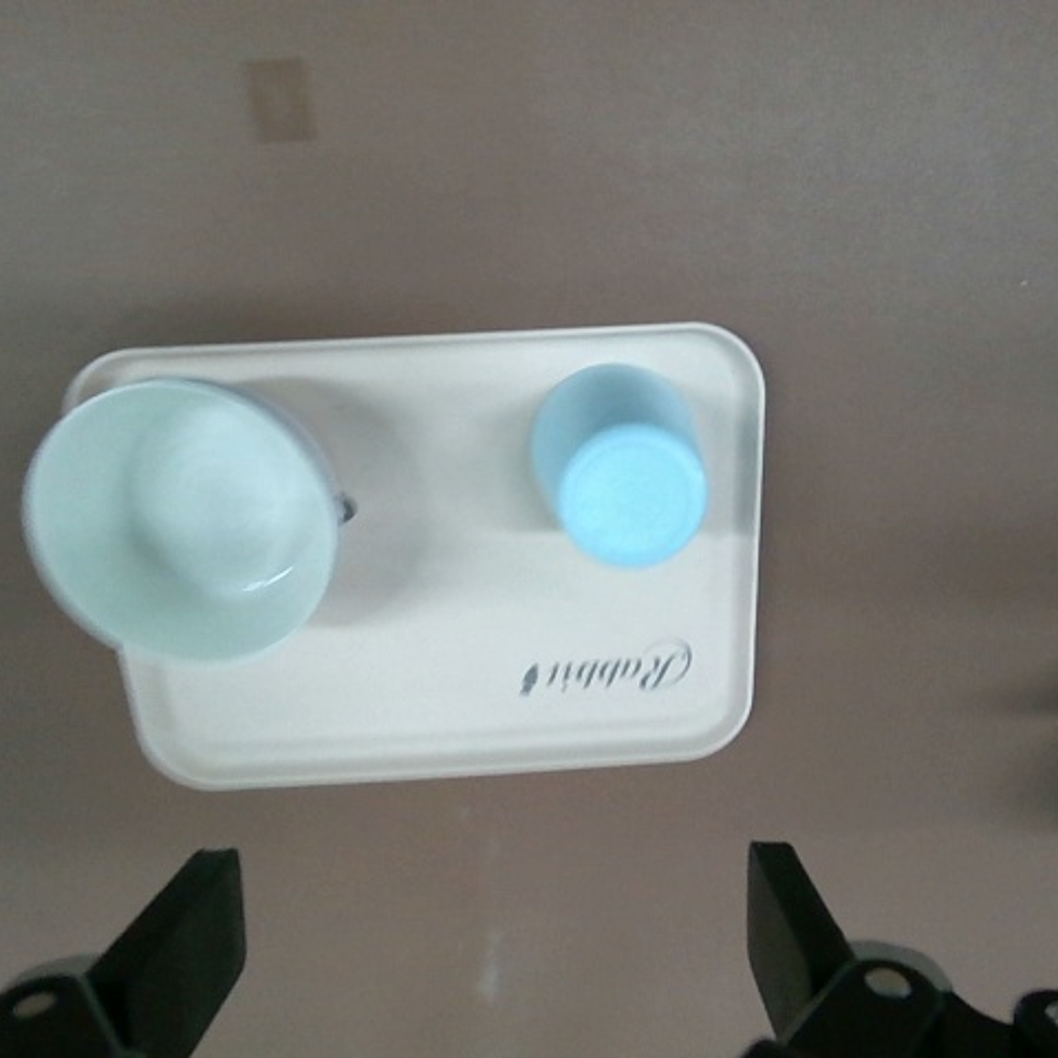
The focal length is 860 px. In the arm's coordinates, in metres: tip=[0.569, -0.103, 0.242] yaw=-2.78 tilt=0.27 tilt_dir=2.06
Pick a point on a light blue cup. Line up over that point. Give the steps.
Light blue cup: pixel (618, 463)
Spot straight below the gripper: (510, 484)
Offset right in the image: about 0.041 m
Offset up in the image: about 0.033 m
Image right, in the arm's axes = (cos(yaw), sin(yaw)) = (cos(-2.78), sin(-2.78)) = (-0.935, -0.354)
Image up, in the arm's axes = (-sin(yaw), cos(yaw)) = (0.354, -0.935)
Move = offset right * image right + offset up * image up = 0.041 * (-0.935, -0.354) + 0.033 * (0.354, -0.935) = (-0.027, -0.045) m
Target = tip + move = (0.569, -0.103) + (-0.027, -0.045) = (0.542, -0.148) m
Distance to move = sqrt((-0.027)^2 + (-0.045)^2) = 0.052 m
Already lined up (within 0.02 m)? 0.052 >= 0.02, so no
